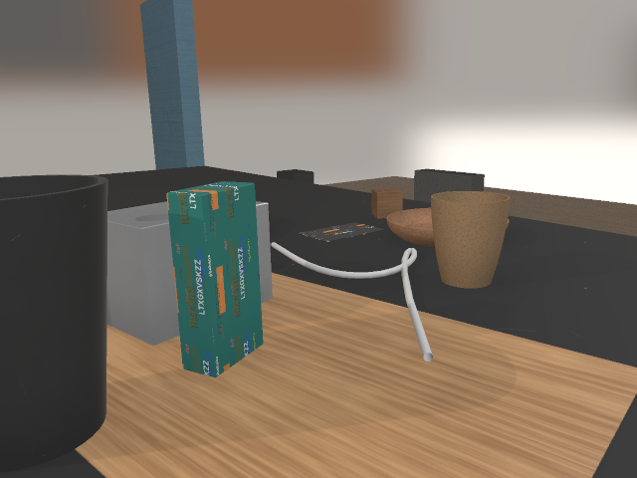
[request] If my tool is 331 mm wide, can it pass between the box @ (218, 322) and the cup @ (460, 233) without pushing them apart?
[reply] no
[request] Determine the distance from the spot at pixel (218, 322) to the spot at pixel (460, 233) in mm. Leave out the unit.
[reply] 201
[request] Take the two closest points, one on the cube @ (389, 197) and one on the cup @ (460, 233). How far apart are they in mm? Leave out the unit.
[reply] 233
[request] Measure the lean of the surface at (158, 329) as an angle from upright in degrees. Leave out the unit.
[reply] 0
